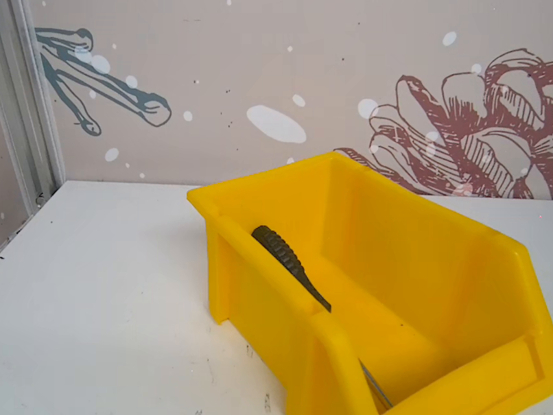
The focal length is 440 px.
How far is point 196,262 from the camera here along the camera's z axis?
1.142ft

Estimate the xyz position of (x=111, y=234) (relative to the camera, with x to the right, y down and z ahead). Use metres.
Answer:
(-0.150, 0.022, 0.377)

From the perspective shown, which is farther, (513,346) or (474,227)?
(474,227)

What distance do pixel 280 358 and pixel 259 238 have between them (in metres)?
0.087

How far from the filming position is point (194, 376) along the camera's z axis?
250 millimetres

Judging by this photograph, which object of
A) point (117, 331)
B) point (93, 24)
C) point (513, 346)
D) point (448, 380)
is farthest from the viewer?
point (93, 24)

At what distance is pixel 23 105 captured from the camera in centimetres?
45.0

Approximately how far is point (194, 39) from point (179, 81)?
0.040 m

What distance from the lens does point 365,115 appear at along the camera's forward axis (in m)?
0.478

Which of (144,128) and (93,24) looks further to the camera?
(144,128)

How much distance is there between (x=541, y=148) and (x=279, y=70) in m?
0.264

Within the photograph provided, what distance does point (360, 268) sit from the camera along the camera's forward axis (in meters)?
0.326

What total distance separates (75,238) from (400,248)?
0.267 metres

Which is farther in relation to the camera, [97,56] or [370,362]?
[97,56]

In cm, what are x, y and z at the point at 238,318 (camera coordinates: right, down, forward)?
(-2.5, 6.7, 27.5)

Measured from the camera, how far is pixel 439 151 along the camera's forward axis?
0.491 m

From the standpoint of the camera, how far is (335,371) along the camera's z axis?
0.178 metres

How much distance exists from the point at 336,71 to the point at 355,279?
0.706 feet

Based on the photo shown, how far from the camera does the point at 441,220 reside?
266 millimetres

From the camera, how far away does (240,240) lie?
0.231 metres

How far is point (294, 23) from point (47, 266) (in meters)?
0.307

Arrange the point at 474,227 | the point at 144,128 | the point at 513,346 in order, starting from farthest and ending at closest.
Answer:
the point at 144,128, the point at 474,227, the point at 513,346

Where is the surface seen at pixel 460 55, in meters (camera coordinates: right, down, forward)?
(0.161, -0.125, 0.458)
